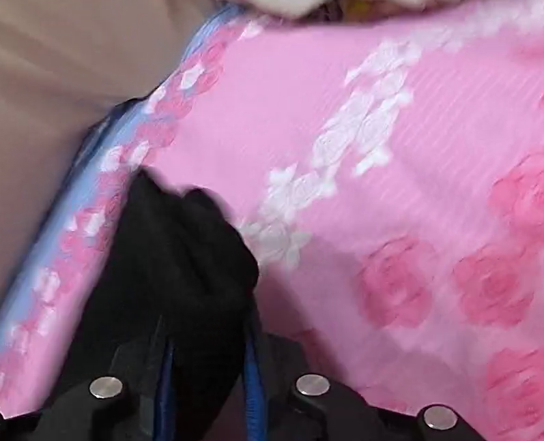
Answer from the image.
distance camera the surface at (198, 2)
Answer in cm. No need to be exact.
Roughly 41 centimeters from the viewpoint.
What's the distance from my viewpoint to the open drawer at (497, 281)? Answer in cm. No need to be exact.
I can't tell, because I don't see any open drawer.
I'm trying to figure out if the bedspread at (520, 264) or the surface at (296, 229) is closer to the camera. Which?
The bedspread at (520, 264), it seems.
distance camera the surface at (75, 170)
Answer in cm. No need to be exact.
I'd estimate 51 centimeters.
